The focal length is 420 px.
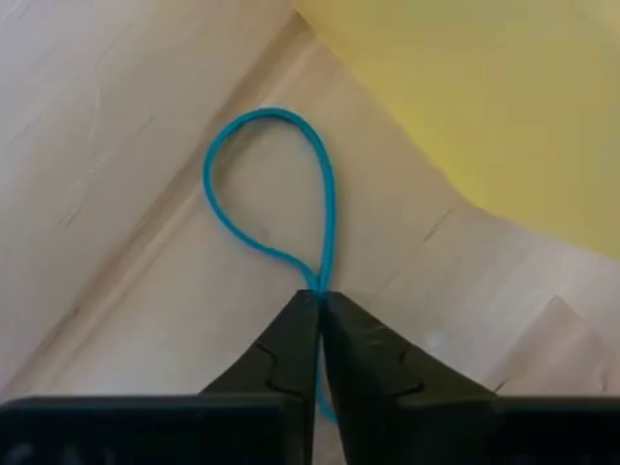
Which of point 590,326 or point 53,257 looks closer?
point 53,257

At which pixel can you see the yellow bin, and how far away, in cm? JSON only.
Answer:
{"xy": [537, 116], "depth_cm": 9.3}

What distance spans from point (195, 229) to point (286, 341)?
29 mm

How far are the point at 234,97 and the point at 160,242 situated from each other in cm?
3.2

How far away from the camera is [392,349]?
7.3 centimetres

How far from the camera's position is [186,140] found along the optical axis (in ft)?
0.26

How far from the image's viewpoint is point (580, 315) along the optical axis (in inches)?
3.92

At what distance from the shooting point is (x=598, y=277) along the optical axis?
3.90 inches

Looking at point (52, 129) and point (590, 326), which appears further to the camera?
point (590, 326)

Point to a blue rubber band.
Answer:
[269,181]

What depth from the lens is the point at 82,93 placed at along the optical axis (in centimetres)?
7.6

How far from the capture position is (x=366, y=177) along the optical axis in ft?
0.29

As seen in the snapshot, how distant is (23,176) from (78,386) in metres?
0.04

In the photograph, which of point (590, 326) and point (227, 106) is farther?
point (590, 326)

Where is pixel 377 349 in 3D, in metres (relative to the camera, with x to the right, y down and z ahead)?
(0.012, 0.020, 0.073)

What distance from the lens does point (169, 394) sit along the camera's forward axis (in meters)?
0.09

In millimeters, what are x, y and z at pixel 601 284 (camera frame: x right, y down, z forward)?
(66, 12, 99)

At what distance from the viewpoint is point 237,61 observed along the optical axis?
79mm

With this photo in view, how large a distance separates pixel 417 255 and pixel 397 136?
2.5 centimetres
